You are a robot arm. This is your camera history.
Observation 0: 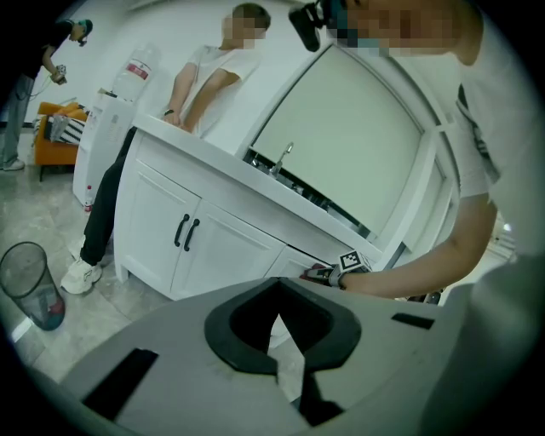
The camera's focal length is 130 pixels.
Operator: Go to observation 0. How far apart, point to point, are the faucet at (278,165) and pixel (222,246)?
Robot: Approx. 0.482 meters.
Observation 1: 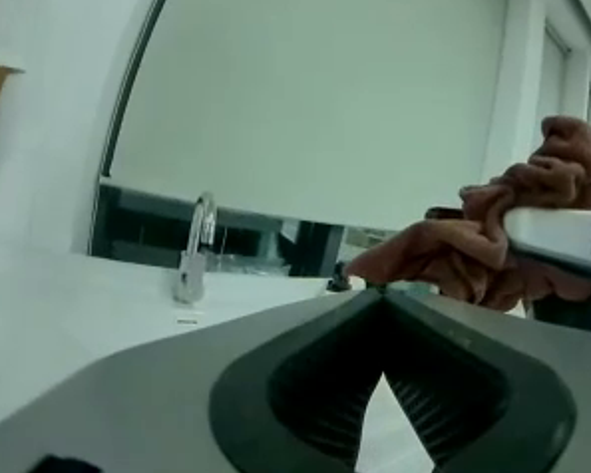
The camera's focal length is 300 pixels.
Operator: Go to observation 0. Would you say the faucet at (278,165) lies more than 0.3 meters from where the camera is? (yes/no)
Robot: Yes.
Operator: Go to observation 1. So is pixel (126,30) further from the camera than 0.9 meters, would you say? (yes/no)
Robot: No.
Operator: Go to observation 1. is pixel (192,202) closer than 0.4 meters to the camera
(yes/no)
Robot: No.
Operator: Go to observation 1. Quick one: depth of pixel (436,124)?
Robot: Approx. 1.092 meters.
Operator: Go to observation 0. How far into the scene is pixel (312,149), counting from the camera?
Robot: Approx. 0.910 meters.
